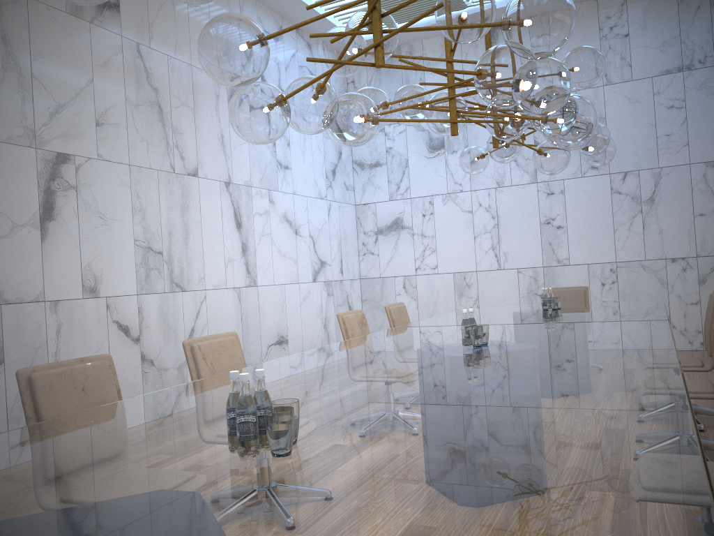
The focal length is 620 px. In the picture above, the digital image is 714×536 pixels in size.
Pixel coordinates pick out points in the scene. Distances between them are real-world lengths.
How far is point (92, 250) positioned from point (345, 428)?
4378 mm

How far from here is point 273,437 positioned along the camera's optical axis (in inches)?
61.1

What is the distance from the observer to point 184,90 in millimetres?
6734

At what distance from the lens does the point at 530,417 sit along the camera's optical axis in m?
1.80

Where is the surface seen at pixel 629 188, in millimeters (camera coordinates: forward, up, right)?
(8617, 1103, 3804)

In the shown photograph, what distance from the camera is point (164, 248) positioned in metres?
6.30

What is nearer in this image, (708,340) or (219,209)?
(708,340)

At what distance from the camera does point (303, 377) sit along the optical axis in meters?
2.84

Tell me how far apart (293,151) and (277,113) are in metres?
6.09

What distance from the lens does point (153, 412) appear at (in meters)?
2.24

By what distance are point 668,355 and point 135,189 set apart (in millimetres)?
4927

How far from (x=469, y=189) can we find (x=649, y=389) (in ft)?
25.4

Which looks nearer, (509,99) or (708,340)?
(509,99)

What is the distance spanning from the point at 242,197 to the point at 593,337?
499 centimetres

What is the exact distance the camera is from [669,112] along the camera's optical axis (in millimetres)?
8394

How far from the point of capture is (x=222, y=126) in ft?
24.0

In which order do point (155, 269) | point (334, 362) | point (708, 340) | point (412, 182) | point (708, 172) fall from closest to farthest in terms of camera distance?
point (334, 362) → point (708, 340) → point (155, 269) → point (708, 172) → point (412, 182)

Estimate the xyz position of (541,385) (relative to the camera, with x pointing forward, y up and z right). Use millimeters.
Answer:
(2270, -431, 677)

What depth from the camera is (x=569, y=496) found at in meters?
1.17

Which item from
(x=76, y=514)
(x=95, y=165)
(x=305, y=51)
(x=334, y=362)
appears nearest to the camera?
(x=76, y=514)

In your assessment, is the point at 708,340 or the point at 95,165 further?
the point at 95,165

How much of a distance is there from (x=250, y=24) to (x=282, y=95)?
0.43 metres

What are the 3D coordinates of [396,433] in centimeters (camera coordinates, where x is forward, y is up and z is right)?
(173, -46, 11)
